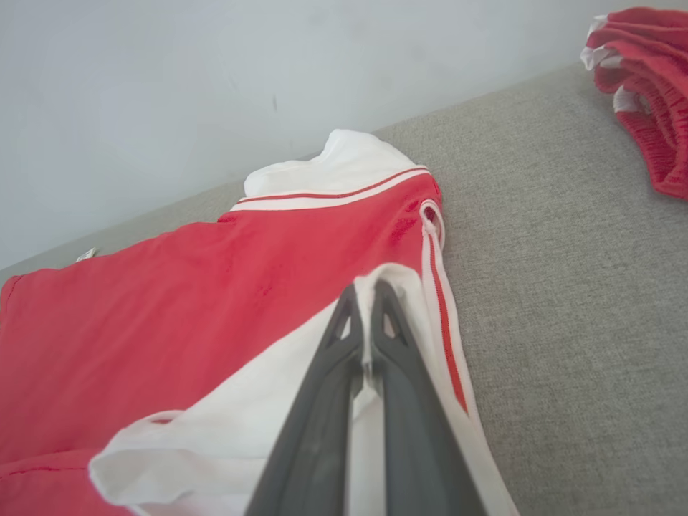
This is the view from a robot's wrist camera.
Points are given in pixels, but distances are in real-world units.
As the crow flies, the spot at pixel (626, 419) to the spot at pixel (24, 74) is 65 centimetres.
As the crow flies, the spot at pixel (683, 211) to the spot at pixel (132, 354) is 31 centimetres.
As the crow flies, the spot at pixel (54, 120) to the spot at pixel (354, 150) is 45 centimetres.
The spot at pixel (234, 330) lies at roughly 20 centimetres from the camera.
